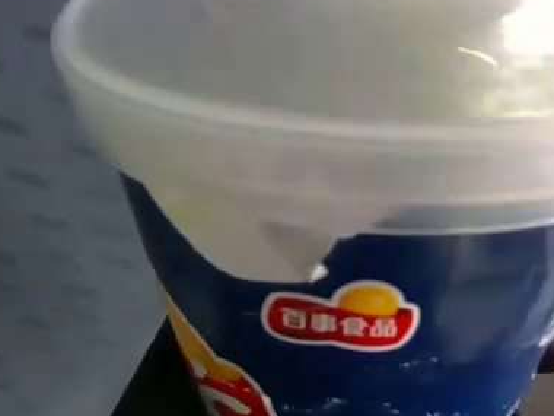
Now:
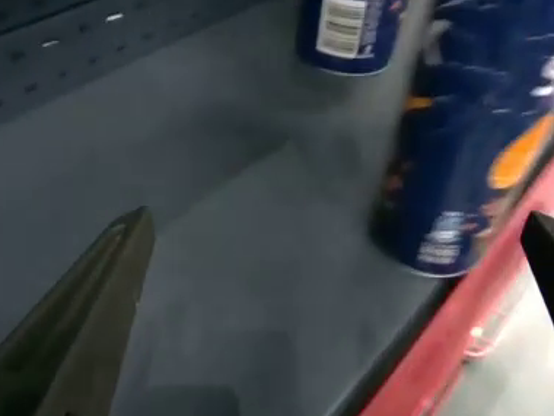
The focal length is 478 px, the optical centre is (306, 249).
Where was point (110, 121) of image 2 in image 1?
out of view
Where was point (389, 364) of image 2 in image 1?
out of view
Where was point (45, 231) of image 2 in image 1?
out of view
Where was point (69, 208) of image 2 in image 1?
out of view
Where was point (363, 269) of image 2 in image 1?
out of view
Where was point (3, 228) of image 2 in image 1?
out of view
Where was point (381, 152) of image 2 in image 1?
out of view
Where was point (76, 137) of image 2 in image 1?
out of view
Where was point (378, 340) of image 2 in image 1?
out of view
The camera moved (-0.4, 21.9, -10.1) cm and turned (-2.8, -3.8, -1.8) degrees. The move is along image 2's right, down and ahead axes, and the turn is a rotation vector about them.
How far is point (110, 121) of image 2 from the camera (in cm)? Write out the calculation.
In image 1: out of view, so can't triangulate
Depth ≈ 33.6 cm
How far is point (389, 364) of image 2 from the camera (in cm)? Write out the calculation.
In image 1: out of view, so can't triangulate
Depth ≈ 23.0 cm
